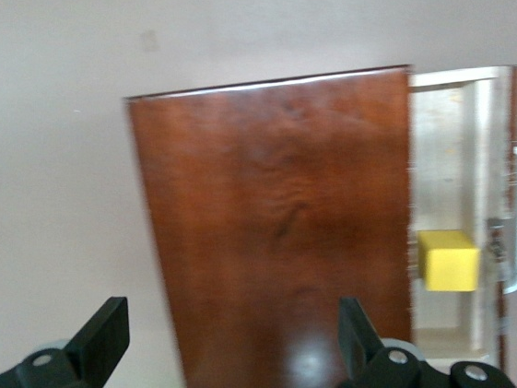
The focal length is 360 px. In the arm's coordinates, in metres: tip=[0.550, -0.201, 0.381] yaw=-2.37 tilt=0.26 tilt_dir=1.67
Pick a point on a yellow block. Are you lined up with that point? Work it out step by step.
Yellow block: pixel (449, 256)
Spot straight below the gripper: (275, 182)
Gap right in the picture ≈ 0.173 m
Gap up in the picture ≈ -0.085 m
Picture right, in the arm's axes = (cos(yaw), sin(yaw)) = (cos(-2.37), sin(-2.37)) = (-0.717, -0.697)
Picture up, in the arm's axes = (-sin(yaw), cos(yaw)) = (0.697, -0.717)
Move = gap right * picture right + gap up * picture up = 0.173 * (-0.717, -0.697) + (-0.085) * (0.697, -0.717) = (-0.183, -0.060) m
Goal = tip + move = (0.550, -0.201) + (-0.183, -0.060) = (0.367, -0.261) m
Distance to move = sqrt((-0.183)^2 + (-0.060)^2) = 0.193 m
Lined up (within 0.02 m)? 0.193 >= 0.02, so no
